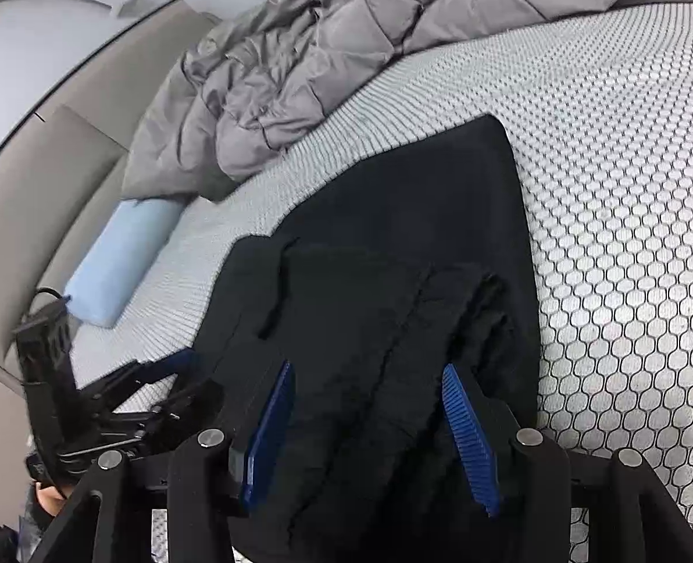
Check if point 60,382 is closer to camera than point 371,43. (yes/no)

yes

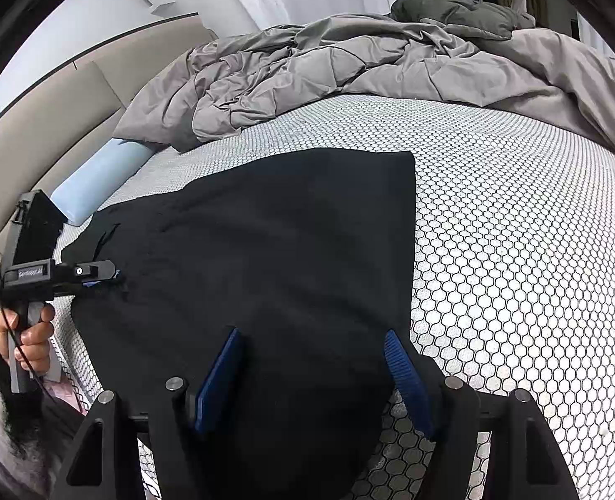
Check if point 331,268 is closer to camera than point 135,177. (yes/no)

yes

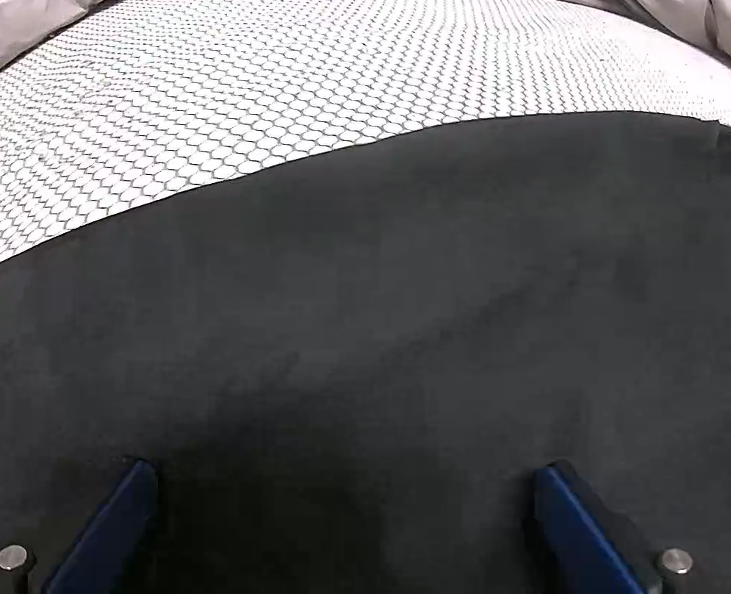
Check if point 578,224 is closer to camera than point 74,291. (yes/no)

no

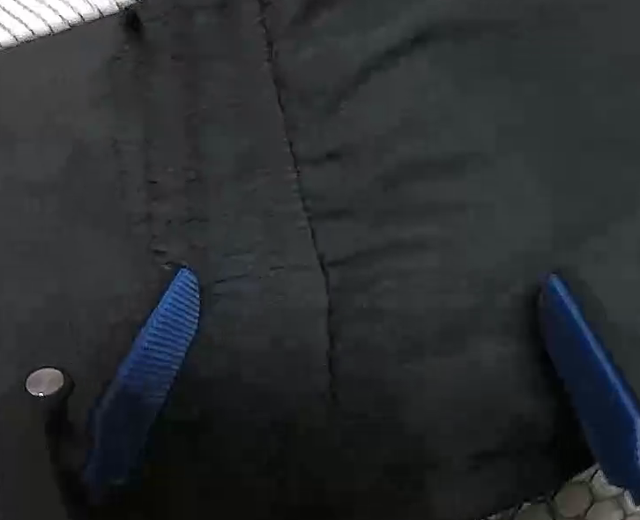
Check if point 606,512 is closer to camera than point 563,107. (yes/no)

yes

